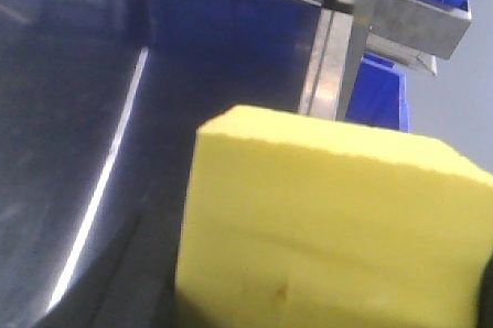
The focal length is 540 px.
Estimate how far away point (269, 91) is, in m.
0.52
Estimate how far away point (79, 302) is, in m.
0.08
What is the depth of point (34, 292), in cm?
31.1
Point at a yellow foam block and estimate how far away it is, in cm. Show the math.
Position in the image: (339, 240)
Opposite edges: (182, 236), (478, 285)
Span in pixels = √((478 − 182)² + (285 − 236)²) = 300 px
Actual span ≈ 4.9 cm
Depth = focal length × actual span ÷ span in pixels = 540 × 4.9 ÷ 300 = 8.8 cm
